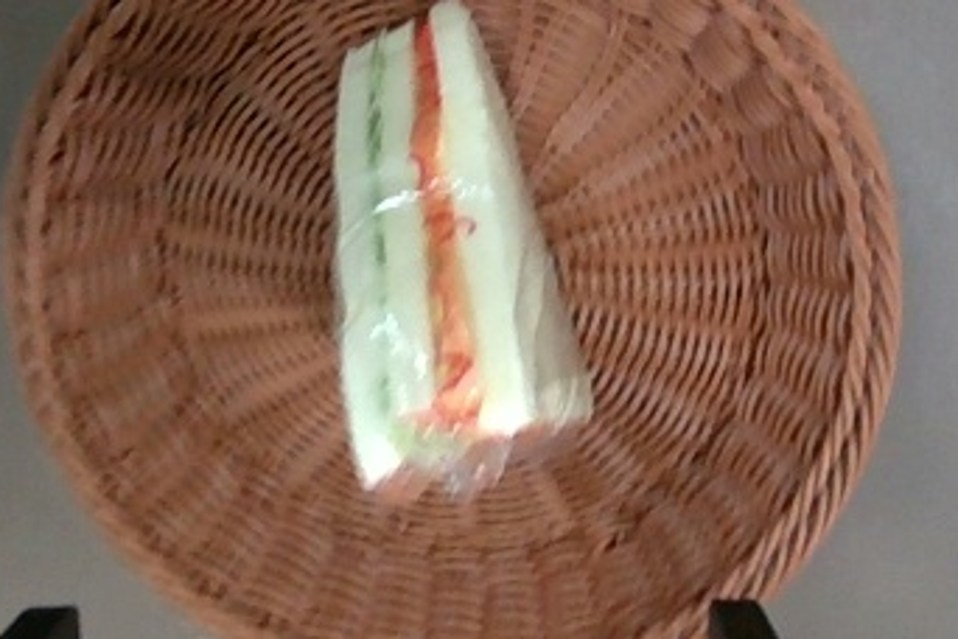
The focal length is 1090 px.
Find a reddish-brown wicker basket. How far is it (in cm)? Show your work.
Position in the image: (696, 133)
Opposite edges: (103, 528), (798, 12)
Apparent span = sqrt((798 - 103)^2 + (528 - 12)^2) = 866 px
True span: about 29.0 cm
Distance = focal length * true span / apparent span = 1090 * 29.0 / 866 = 36.5 cm
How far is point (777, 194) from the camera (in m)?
0.369
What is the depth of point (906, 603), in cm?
42.0
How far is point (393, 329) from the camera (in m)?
0.293
